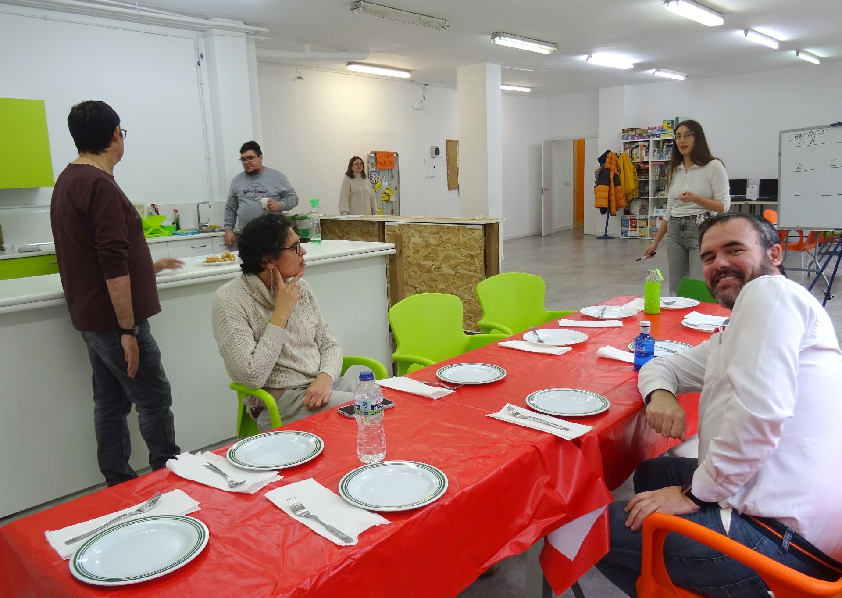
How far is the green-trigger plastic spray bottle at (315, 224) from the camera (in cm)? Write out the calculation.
Edges: (313, 198), (316, 244)
Actual size ≈ 33.7 cm
Apparent size = √((316 - 313)² + (244 - 198)²) = 46 px
Focal length ≈ 600 px
Distance = focal length · actual size / apparent size = 600 · 33.7 / 46 = 439.6 cm
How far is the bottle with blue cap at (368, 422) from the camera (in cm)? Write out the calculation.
Edges: (367, 370), (372, 463)
Actual size ≈ 23.2 cm
Apparent size = √((372 - 367)² + (463 - 370)²) = 93 px
Distance = focal length · actual size / apparent size = 600 · 23.2 / 93 = 149.7 cm
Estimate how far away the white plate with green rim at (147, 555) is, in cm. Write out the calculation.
Edges: (71, 573), (207, 527)
Actual size ≈ 26.7 cm
Apparent size = √((207 - 71)² + (573 - 527)²) = 144 px
Distance = focal length · actual size / apparent size = 600 · 26.7 / 144 = 111.2 cm
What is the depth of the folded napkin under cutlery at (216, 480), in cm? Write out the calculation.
Edges: (166, 465), (281, 478)
Actual size ≈ 27.4 cm
Apparent size = √((281 - 166)² + (478 - 465)²) = 116 px
Distance = focal length · actual size / apparent size = 600 · 27.4 / 116 = 141.7 cm
